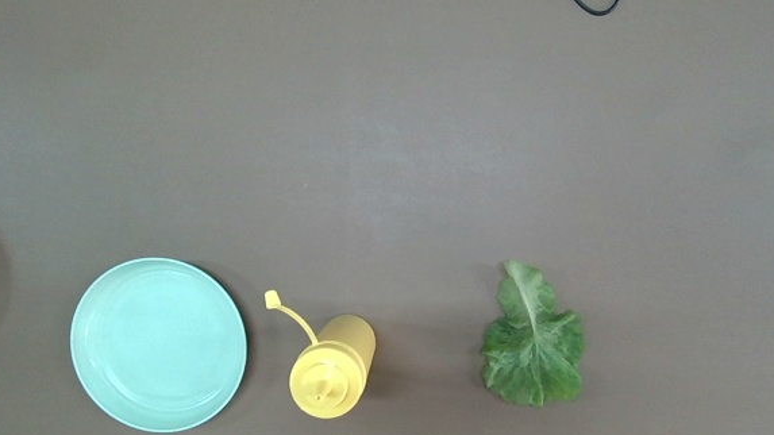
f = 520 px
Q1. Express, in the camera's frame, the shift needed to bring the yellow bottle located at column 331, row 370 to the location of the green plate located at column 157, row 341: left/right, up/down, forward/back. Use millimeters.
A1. left: 228; up: 3; forward: 164

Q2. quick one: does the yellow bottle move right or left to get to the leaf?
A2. right

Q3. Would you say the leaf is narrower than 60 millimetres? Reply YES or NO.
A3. NO.

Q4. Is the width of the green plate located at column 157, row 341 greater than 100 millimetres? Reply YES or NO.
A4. YES.

